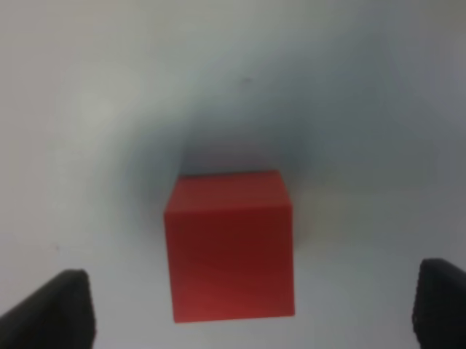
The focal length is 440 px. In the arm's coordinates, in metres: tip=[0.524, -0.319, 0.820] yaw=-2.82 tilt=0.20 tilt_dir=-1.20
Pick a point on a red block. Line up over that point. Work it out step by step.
Red block: at (228, 222)
Going straight down, the gripper lands at: (241, 260)
Error right in the image ≈ -0.004 m
Error up in the image ≈ 0.012 m
Image right, in the arm's axes = (cos(yaw), sin(yaw)) = (cos(-2.82), sin(-2.82)) = (-0.949, -0.316)
Image up, in the arm's axes = (-sin(yaw), cos(yaw)) = (0.316, -0.949)
Move = error right · image right + error up · image up = -0.004 · (-0.949, -0.316) + 0.012 · (0.316, -0.949) = (0.008, -0.010) m
New position = tip + move = (0.524, -0.319) + (0.008, -0.010) = (0.532, -0.329) m
Distance to move = √(0.008² + (-0.010)²) = 0.013 m
Lined up already (within 0.02 m)? 0.013 < 0.02, so yes
